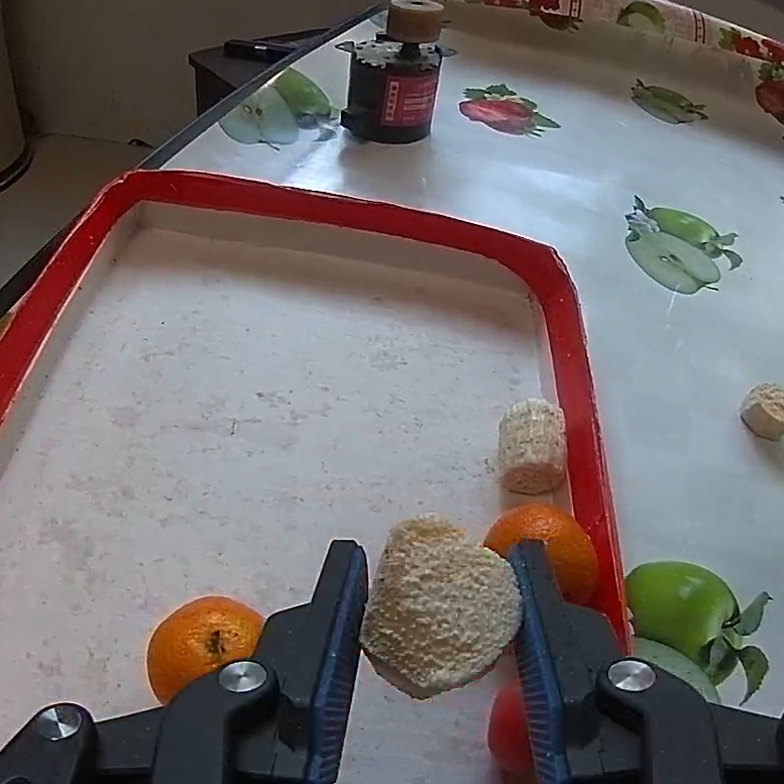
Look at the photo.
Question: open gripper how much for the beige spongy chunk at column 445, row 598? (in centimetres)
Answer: 2.5 centimetres.

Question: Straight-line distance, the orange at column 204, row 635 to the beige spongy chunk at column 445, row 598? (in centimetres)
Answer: 7.0 centimetres.

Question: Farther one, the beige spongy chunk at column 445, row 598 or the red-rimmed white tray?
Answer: The red-rimmed white tray.

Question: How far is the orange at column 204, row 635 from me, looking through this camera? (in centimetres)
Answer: 13.5 centimetres.

